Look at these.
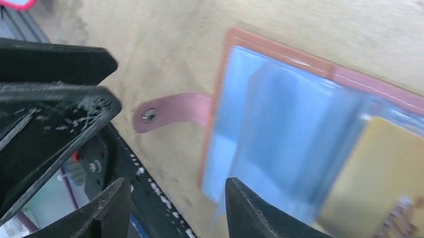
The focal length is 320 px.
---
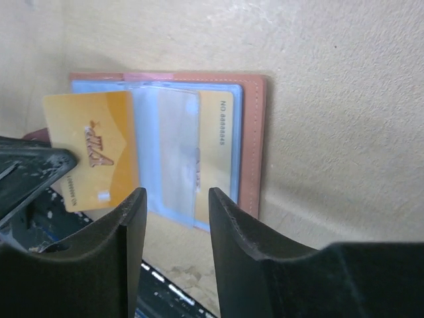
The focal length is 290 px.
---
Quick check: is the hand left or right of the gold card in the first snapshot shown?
Left.
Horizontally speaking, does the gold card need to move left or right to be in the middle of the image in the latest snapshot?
Right.
